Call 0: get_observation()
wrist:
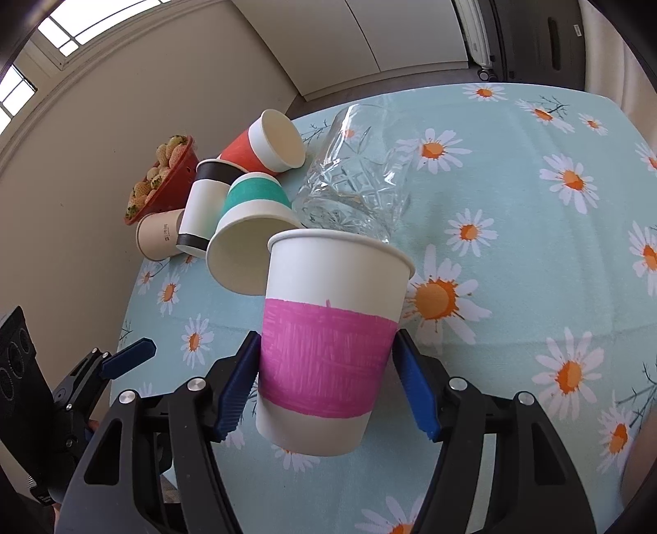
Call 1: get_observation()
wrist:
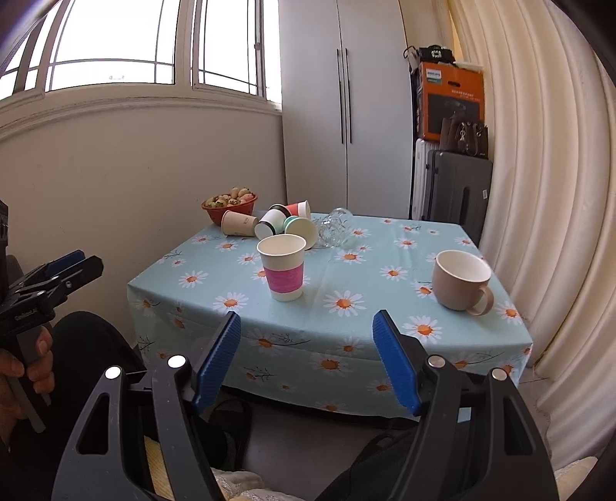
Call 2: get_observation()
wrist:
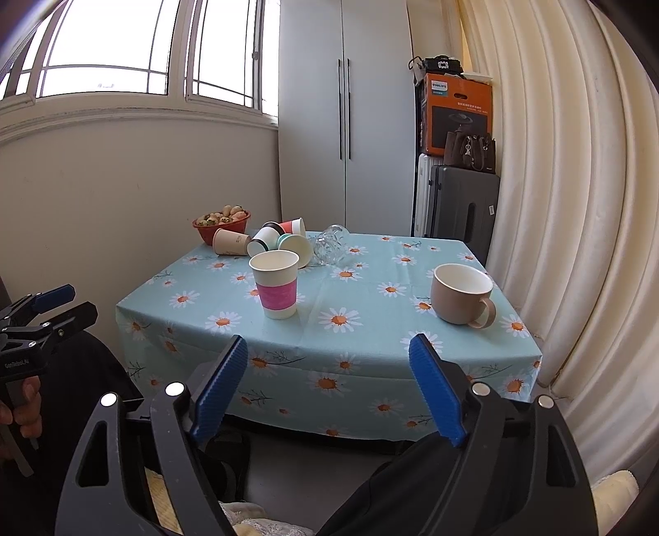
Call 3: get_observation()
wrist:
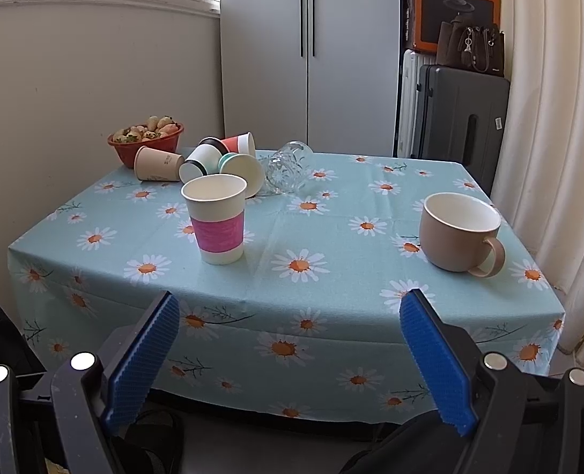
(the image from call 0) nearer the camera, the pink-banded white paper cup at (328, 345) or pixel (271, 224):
the pink-banded white paper cup at (328, 345)
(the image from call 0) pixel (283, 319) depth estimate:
10 centimeters
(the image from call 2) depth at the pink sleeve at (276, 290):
36 centimeters
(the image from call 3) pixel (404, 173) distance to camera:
64 centimeters
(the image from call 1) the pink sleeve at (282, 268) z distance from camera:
34 centimeters
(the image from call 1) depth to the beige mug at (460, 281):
28 centimeters
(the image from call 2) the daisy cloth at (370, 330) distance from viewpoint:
36 centimeters
